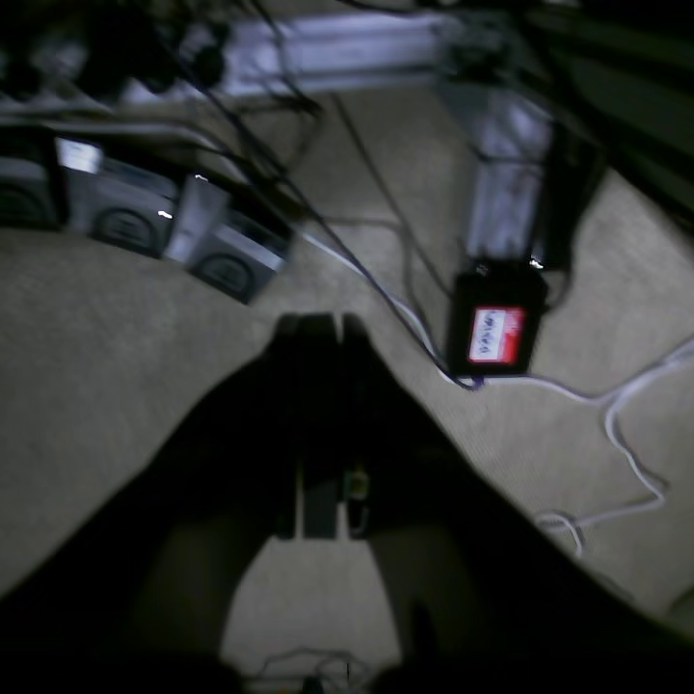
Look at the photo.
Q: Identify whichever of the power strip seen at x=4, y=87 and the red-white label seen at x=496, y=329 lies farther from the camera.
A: The red-white label
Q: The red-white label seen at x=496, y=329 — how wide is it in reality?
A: 6.0cm
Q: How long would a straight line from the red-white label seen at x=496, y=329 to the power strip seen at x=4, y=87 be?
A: 54.7cm
